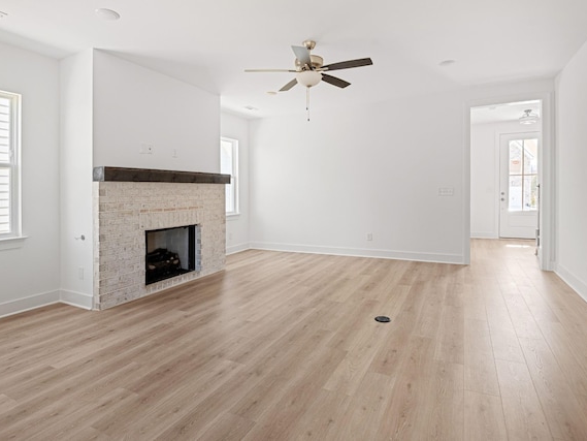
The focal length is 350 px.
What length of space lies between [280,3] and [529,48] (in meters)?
2.87

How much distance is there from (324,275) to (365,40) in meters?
2.99

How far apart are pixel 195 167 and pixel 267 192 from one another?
2453 millimetres

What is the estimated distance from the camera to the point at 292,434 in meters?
1.68

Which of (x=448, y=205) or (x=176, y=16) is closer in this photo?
(x=176, y=16)

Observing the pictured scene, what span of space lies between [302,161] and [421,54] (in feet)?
10.9

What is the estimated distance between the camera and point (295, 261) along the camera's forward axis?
5.99 m

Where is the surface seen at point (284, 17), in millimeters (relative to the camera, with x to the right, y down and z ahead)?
(-80, -1811, 3119)

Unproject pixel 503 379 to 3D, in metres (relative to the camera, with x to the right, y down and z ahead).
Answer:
(1.29, 0.98, 2.11)

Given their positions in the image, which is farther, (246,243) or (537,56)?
(246,243)

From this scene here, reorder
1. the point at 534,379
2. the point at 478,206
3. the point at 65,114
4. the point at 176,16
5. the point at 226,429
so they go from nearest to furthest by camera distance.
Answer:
the point at 226,429, the point at 534,379, the point at 176,16, the point at 65,114, the point at 478,206

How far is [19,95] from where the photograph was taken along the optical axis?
3625 mm

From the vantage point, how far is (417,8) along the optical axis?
2.96 m

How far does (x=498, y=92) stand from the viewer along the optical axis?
514 centimetres

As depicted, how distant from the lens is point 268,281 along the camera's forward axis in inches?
184

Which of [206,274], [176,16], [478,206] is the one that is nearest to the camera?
[176,16]

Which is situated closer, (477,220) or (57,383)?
(57,383)

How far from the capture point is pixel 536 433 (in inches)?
63.9

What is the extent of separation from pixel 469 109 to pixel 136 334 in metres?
5.46

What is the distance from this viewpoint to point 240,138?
7.24m

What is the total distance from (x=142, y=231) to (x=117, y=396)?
2.37 meters

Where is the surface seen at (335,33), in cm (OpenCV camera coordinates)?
(42, -183, 341)

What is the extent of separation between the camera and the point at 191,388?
211 centimetres
